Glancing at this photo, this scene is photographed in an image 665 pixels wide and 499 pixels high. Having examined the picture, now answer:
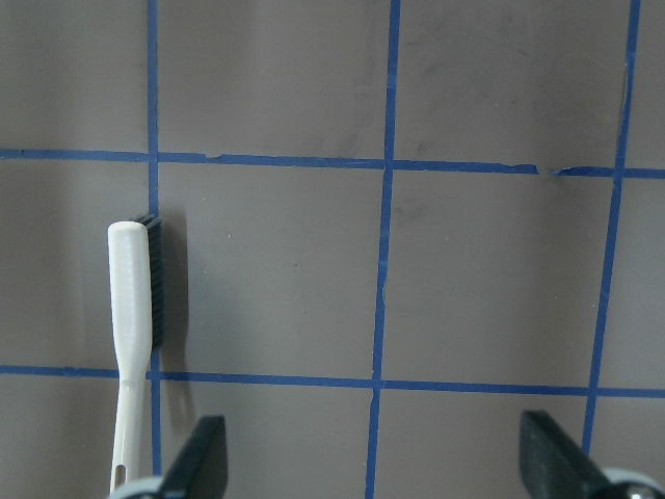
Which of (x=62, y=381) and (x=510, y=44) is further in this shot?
(x=62, y=381)

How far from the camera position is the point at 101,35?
0.481 m

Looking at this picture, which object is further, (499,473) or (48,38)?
(499,473)

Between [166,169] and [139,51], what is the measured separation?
120 millimetres

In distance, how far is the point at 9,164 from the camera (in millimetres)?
502

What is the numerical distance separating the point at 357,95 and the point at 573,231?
0.873 ft

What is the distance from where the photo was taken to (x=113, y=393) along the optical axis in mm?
538

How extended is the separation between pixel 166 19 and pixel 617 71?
45.6 cm

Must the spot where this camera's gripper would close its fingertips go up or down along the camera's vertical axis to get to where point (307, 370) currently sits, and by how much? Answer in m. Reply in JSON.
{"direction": "down", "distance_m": 0.078}

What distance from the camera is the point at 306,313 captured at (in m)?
0.522

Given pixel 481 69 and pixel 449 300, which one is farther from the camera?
pixel 449 300

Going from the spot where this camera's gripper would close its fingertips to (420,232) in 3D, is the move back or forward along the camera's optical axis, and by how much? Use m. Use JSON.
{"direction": "forward", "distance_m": 0.348}

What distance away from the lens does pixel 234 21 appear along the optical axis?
1.572 feet

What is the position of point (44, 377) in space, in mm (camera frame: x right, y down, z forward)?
(-331, 148, 537)

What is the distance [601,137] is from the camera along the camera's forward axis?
49.1 centimetres

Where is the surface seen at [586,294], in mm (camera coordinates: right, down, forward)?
(266, 52, 514)

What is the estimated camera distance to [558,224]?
1.653ft

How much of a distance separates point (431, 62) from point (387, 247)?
7.59 inches

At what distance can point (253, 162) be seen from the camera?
500 mm

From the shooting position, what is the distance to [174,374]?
1.752 ft

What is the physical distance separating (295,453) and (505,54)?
0.483 m

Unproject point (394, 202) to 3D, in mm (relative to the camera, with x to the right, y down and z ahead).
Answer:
(58, -46, 503)

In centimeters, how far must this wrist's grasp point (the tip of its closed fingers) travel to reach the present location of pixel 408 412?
40.2

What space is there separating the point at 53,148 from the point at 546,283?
0.538 metres

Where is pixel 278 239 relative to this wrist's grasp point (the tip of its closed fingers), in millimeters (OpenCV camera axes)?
(-74, -67, 351)
